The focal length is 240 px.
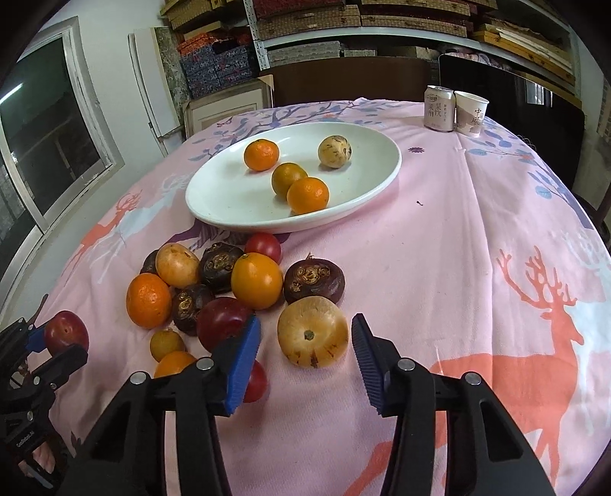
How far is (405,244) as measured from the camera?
0.184 m

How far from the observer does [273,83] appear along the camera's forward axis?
1002mm

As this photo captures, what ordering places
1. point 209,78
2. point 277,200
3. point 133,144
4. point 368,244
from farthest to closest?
point 209,78, point 133,144, point 277,200, point 368,244

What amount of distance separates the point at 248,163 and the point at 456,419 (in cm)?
31.7

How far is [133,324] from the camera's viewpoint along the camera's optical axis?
0.170 meters

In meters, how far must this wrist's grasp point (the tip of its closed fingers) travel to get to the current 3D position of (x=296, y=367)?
0.030

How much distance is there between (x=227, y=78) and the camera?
1083mm

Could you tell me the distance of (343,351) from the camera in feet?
0.390

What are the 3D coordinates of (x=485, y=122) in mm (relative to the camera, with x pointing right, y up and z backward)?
(434, 336, -372)

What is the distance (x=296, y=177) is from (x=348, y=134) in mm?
155

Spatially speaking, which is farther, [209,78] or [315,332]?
[209,78]

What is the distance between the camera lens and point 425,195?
22.3cm

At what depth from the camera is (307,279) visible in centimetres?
15.4

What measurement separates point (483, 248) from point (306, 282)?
15.5 centimetres

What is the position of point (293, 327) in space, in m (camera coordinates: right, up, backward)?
(-0.007, -0.035, -0.121)

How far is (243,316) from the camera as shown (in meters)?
0.132

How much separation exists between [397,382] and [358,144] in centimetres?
30.2

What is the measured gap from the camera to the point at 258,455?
0.310ft

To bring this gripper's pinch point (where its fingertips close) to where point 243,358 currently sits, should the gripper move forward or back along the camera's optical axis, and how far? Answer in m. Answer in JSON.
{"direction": "back", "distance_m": 0.042}

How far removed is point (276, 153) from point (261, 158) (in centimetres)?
2.1

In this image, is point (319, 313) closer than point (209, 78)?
Yes

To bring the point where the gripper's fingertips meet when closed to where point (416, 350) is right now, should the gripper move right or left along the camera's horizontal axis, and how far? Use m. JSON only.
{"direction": "right", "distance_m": 0.065}

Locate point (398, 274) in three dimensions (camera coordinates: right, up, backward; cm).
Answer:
(6.8, -1.1, -16.6)

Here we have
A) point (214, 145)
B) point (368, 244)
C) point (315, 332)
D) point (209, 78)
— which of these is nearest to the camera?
point (315, 332)

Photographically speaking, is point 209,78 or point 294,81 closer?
point 294,81

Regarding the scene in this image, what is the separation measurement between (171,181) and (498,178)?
0.510 meters

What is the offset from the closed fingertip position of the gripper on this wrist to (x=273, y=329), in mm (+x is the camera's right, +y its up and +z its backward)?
(-24, -11, -25)
